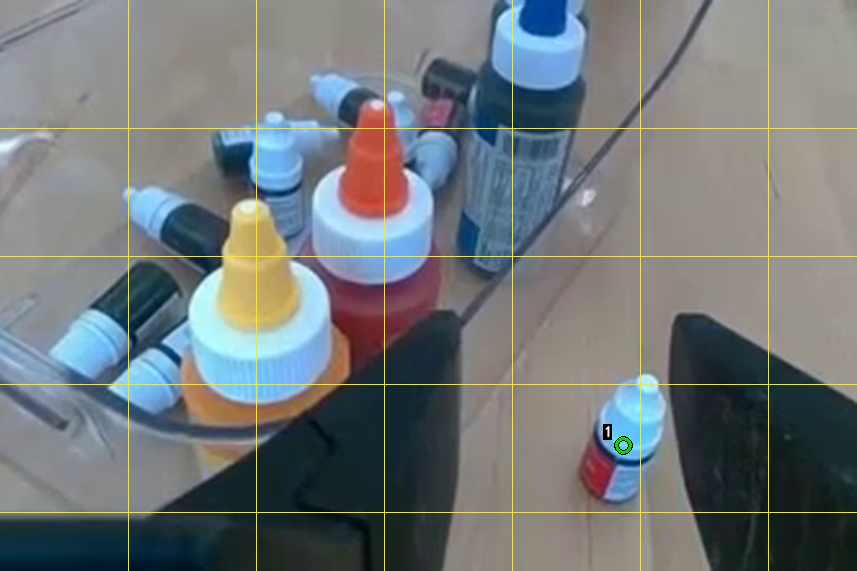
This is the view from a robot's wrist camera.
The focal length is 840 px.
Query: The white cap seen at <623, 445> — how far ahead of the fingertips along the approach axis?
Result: 9.7 centimeters
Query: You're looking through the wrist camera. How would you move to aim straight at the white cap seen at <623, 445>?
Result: right by 2.5 centimeters, down by 8.2 centimeters
